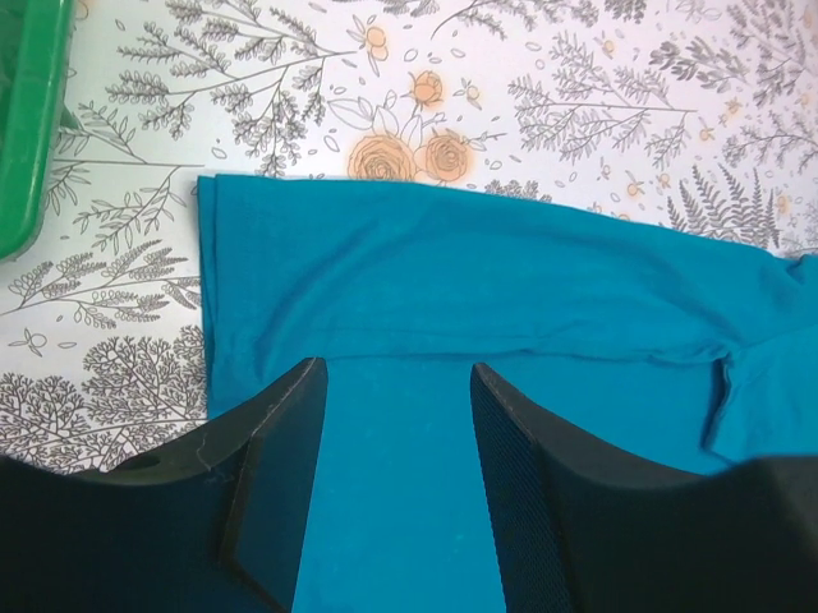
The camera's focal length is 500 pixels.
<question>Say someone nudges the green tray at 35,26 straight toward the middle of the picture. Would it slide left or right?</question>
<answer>Right</answer>
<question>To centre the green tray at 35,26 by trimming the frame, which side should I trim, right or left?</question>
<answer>Right</answer>
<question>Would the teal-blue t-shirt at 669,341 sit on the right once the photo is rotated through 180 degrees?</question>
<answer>No</answer>
